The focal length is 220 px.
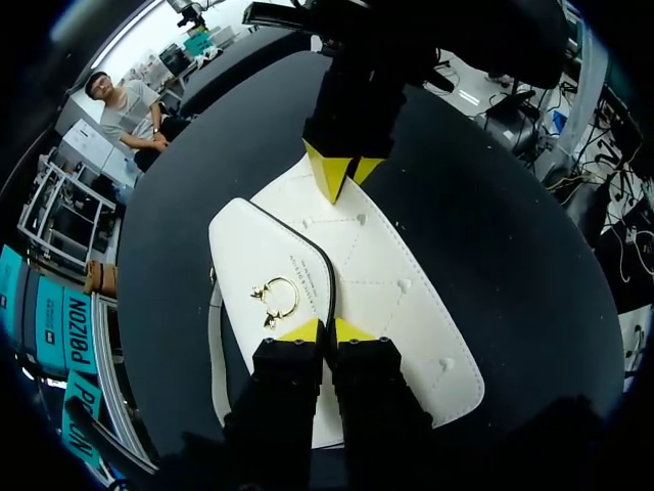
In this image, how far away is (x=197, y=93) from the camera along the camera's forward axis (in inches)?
25.06

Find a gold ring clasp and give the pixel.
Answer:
[274,299]

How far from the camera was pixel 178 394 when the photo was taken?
17.8 cm

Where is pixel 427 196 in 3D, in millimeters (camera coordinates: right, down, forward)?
(87, -40, 169)

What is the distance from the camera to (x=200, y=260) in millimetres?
231

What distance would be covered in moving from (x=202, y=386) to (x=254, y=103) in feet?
1.499

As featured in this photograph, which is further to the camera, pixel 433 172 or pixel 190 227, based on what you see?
pixel 190 227

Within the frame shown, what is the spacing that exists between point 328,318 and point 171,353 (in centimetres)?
24.3

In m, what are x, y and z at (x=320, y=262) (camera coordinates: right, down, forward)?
(-0.004, 0.011, 0.131)

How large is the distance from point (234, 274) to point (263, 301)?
0.036m

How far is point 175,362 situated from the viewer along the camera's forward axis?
0.639 ft

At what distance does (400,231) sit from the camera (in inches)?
6.57

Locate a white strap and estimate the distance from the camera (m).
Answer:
(213,343), 0.182 m

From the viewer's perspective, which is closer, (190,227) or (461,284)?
(461,284)

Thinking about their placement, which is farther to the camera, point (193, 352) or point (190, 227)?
point (190, 227)

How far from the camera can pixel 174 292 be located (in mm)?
232

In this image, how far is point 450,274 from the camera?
0.467ft

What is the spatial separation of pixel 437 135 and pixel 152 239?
460 millimetres

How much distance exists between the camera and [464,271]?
0.139 m
